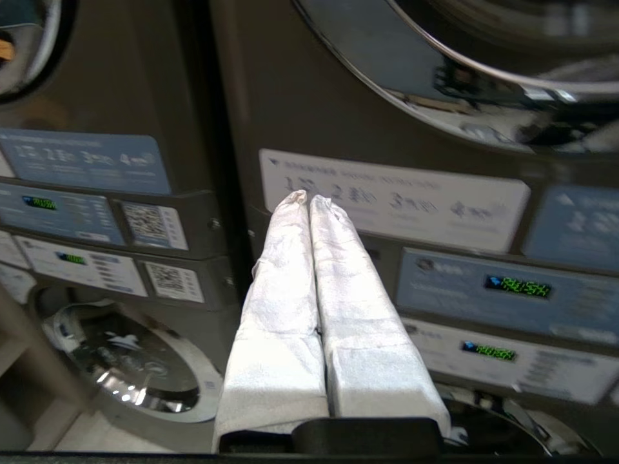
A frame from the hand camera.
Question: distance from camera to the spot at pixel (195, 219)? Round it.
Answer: 61 centimetres

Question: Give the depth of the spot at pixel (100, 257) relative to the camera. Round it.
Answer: 71 centimetres

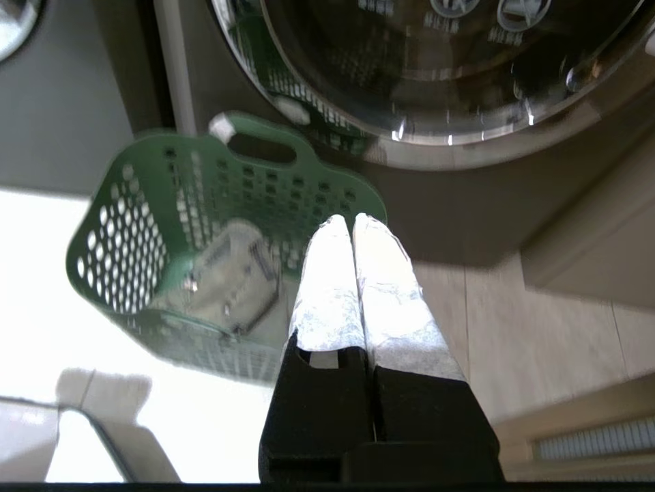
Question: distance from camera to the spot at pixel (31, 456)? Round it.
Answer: 49 centimetres

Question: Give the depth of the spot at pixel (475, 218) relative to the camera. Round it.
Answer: 80 centimetres

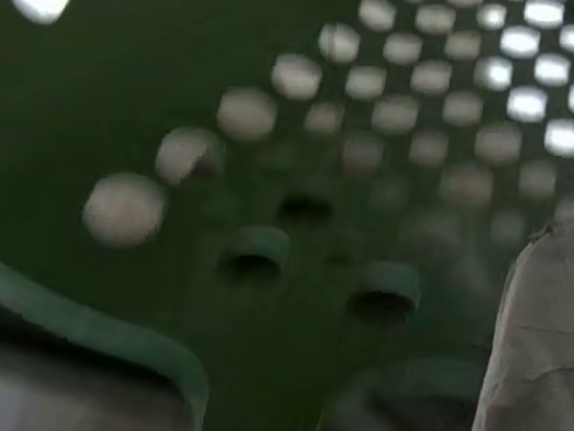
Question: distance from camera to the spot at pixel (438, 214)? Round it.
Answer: 23 centimetres

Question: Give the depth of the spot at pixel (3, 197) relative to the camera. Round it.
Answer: 23 centimetres

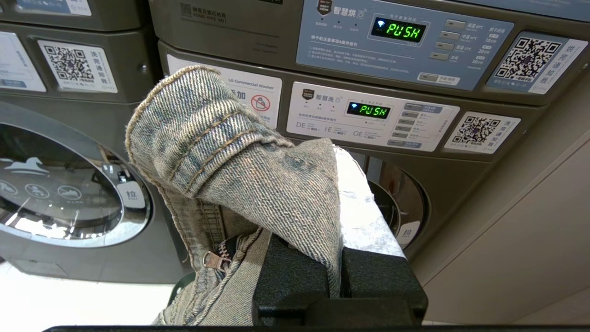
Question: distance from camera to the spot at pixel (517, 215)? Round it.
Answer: 71 centimetres

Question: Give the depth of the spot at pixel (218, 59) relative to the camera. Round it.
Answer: 47 centimetres

